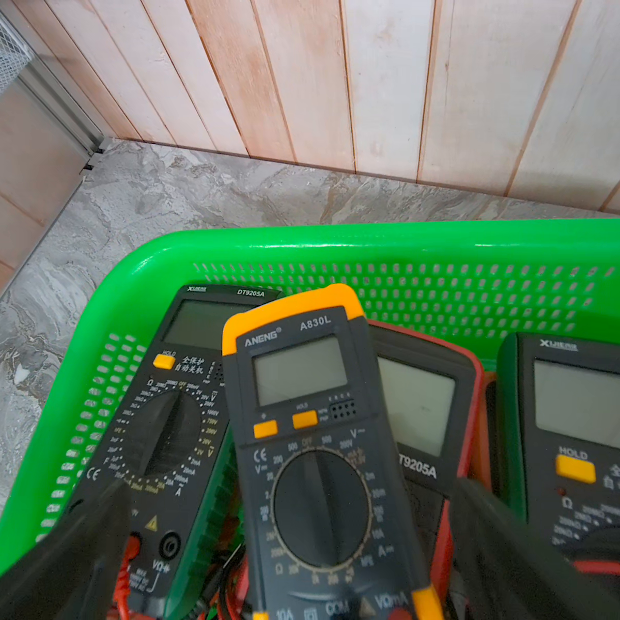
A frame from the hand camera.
### Would a rightward swipe starting at the yellow-trimmed grey multimeter at (335,554), as seen by the camera, head toward the red-framed multimeter at (431,373)?
yes

### Which of the yellow-trimmed grey multimeter at (335,554) or the red-framed multimeter at (431,373) would a right-to-left scan of the image pass over first?
the red-framed multimeter

### If this photo were flipped upside down, would the red-framed multimeter at (431,373) appear below the yellow-trimmed grey multimeter at (335,554)?
yes

### If a scanner read this picture from top to bottom, which of the red-framed multimeter at (431,373) or the yellow-trimmed grey multimeter at (335,554) would get scanned last?
the yellow-trimmed grey multimeter

